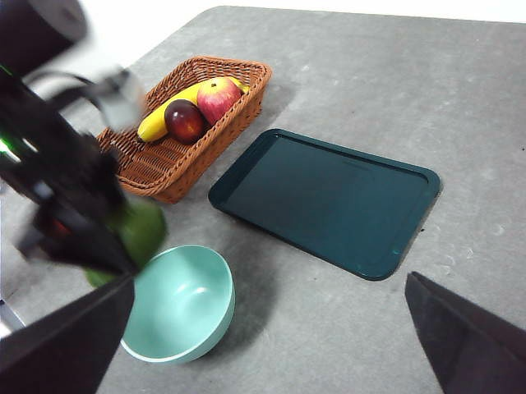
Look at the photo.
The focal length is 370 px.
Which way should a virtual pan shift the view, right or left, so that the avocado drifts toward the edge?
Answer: Right.
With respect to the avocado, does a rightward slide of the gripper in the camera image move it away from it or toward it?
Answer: Away from it.
